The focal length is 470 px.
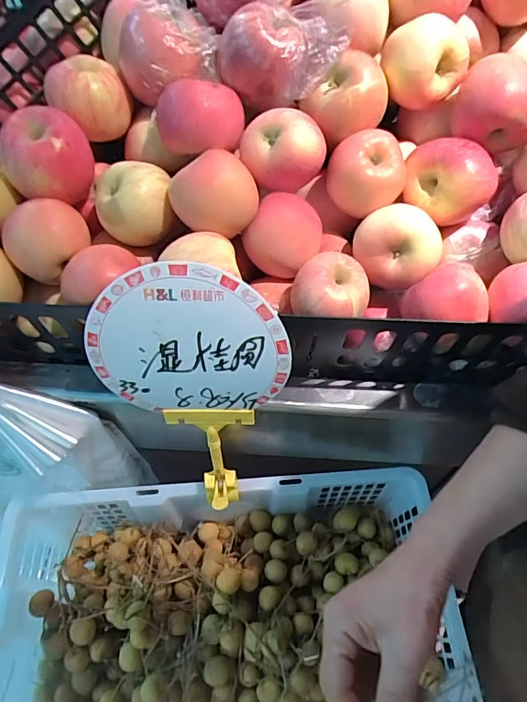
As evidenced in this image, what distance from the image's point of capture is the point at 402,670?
296 mm

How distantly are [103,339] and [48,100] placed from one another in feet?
0.813

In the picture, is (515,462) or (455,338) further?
(455,338)

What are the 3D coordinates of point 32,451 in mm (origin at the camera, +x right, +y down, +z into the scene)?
(-224, 98, 455)

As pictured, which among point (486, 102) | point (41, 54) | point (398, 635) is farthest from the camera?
point (41, 54)

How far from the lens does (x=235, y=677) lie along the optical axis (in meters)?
0.507

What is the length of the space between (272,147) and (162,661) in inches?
21.09

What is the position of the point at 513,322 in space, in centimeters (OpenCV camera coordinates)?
(20.1, -2.3, 37.6)

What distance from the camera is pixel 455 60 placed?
418 mm

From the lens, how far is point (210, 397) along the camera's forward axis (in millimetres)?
426

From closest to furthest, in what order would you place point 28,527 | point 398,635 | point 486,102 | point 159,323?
point 398,635 → point 159,323 → point 486,102 → point 28,527

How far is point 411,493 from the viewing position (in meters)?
0.560

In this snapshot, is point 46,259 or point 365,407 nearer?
point 46,259

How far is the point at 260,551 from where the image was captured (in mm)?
569

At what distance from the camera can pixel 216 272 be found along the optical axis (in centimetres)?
34.8

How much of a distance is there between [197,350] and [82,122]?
0.818 ft

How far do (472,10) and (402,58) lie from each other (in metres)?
0.114

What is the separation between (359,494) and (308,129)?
429 millimetres

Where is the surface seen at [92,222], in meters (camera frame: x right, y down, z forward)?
(-0.161, -0.121, 0.442)

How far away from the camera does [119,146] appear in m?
0.483

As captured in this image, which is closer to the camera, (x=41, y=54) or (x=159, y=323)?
(x=159, y=323)

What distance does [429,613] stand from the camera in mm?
306

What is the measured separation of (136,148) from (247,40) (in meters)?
0.149
